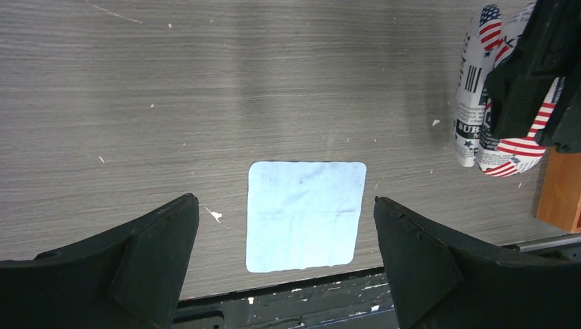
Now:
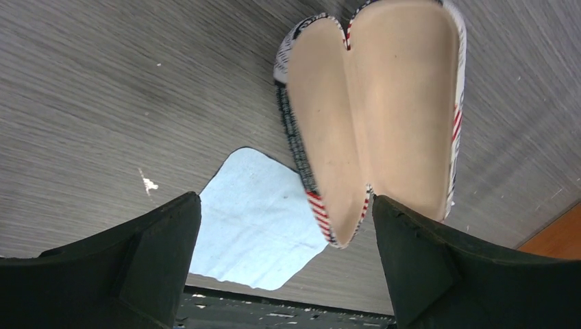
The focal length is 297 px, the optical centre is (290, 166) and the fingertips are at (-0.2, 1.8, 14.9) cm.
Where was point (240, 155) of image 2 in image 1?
[254, 169]
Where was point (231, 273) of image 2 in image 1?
[307, 260]
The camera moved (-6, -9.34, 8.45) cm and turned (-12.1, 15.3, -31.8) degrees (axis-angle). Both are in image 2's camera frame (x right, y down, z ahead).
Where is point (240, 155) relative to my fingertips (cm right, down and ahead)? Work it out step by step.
Same point in image 1: (254, 169)
Lens distortion: small
Without the rotation = (254, 169) rotated by (12.1, -15.3, 31.8) degrees = (193, 62)
Shift in y = 62 − 155 = -93 px
Pixels from centre = 62 − 166 = -104 px
Depth = (focal length × move down − pixels from centre × move ahead) ÷ shift = (297 × (-9.34) − (-104) × 8.45) ÷ (-93) = (-2773.98 − (-878.8)) ÷ (-93) = -1895.18 ÷ (-93) = 20.4 cm
Right of the camera = (x − centre x) × depth ÷ focal length = (240 − 290) × 20.4 ÷ 297 = -3.4 cm
Down from the camera = (y − centre y) × depth ÷ focal length = (155 − 166) × 20.4 ÷ 297 = -0.8 cm
Offset = (right, down, depth) − fingertips = (-3.4, -0.8, 20.4) − (-0.2, 1.8, 14.9) = (-3.2, -2.6, 5.5) cm
Is that point where the fingertips would close? no
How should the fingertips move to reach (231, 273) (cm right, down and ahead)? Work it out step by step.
Same point in image 1: (307, 260)
Lens distortion: small
Without the rotation = (307, 260) rotated by (12.1, -15.3, 31.8) degrees = (196, 173)
Shift in y = 173 − 273 = -100 px
Pixels from centre = 173 − 166 = 7 px
Depth = (focal length × move down − pixels from centre × move ahead) ÷ shift = (297 × (-9.34) − 7 × 8.45) ÷ (-100) = (-2773.98 − 59.15) ÷ (-100) = -2833.13 ÷ (-100) = 28.3 cm
Right of the camera = (x − centre x) × depth ÷ focal length = (231 − 290) × 28.3 ÷ 297 = -5.6 cm
Down from the camera = (y − centre y) × depth ÷ focal length = (273 − 166) × 28.3 ÷ 297 = 10.2 cm
Offset = (right, down, depth) − fingertips = (-5.6, 10.2, 28.3) − (-0.2, 1.8, 14.9) = (-5.4, 8.4, 13.4) cm
Is that point where the fingertips would close? no
